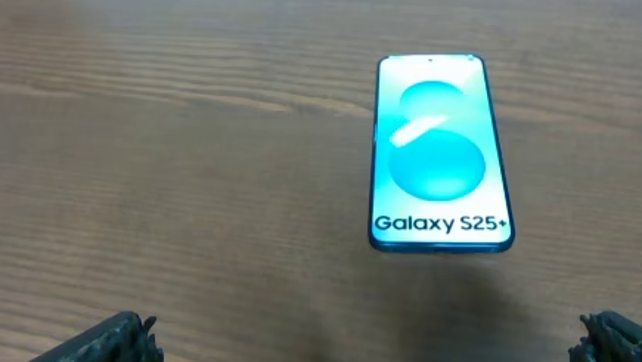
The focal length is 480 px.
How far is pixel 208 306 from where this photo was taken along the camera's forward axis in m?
0.241

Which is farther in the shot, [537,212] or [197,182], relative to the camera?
[197,182]

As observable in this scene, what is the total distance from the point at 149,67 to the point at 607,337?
362 millimetres

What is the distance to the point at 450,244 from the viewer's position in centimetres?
23.8

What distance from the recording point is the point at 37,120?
1.143ft

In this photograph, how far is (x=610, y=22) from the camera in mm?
357

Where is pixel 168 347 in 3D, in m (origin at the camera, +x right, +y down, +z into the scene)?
(-0.070, 0.077, 0.230)

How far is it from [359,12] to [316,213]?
0.686ft

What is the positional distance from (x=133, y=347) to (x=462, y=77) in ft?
0.899

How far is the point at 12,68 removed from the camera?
393 mm

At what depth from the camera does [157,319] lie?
0.239m

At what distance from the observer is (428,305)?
8.96 inches

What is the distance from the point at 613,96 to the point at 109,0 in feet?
1.409

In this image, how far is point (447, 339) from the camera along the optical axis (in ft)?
0.709

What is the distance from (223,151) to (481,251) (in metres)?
0.169

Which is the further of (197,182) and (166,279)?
(197,182)

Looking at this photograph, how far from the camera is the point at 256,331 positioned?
0.754 ft

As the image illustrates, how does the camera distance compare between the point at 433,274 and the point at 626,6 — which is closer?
the point at 433,274

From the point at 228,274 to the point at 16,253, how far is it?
0.397ft

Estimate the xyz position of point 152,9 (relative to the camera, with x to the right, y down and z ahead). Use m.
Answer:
(-0.148, -0.152, 0.434)

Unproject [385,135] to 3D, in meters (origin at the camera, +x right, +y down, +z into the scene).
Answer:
(0.040, -0.028, 0.290)

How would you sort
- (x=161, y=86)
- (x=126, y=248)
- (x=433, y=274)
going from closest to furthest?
(x=433, y=274), (x=126, y=248), (x=161, y=86)

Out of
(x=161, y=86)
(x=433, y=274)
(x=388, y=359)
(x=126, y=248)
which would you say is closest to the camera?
(x=388, y=359)
